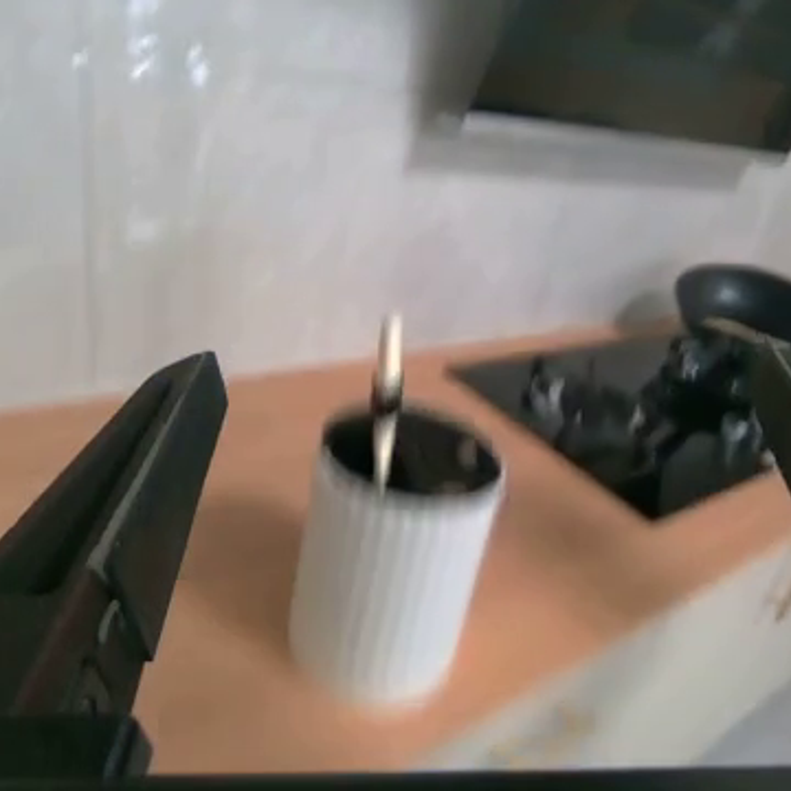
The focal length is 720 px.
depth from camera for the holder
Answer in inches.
19.5
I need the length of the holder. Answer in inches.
9.0
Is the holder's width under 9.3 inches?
yes
